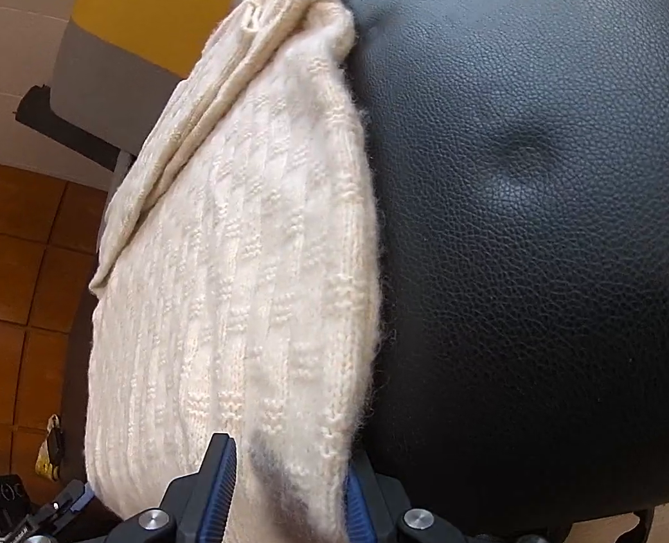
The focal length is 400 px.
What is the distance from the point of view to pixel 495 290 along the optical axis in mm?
96

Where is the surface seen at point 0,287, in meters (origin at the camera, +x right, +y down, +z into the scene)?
(-1.263, 0.002, 1.121)

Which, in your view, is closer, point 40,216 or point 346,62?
point 346,62

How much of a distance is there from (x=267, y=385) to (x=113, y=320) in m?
0.297

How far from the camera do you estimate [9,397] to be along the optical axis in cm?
96.8

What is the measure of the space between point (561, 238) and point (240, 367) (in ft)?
0.379

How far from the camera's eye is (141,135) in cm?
113.3

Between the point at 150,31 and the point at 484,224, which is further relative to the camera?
the point at 150,31

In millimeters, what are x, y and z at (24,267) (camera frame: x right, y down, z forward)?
(-1221, -73, 1230)

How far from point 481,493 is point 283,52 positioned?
0.239 m

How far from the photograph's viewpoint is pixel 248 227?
7.06 inches

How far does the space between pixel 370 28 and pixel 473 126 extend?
0.108m

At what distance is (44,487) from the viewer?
0.905m

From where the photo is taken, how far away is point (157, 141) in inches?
14.02

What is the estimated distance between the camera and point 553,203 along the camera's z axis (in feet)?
0.295

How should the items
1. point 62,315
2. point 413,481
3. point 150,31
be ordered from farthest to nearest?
point 62,315 → point 150,31 → point 413,481

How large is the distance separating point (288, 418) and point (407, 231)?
0.223ft

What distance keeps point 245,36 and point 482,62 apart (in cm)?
19.3

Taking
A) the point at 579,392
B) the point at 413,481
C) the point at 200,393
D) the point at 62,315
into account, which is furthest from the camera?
the point at 62,315

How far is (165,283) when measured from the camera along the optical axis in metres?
0.250

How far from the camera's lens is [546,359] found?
8.2 centimetres

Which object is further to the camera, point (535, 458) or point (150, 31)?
point (150, 31)

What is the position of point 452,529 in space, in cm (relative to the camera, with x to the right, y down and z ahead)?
(2.7, 5.2, 6.8)
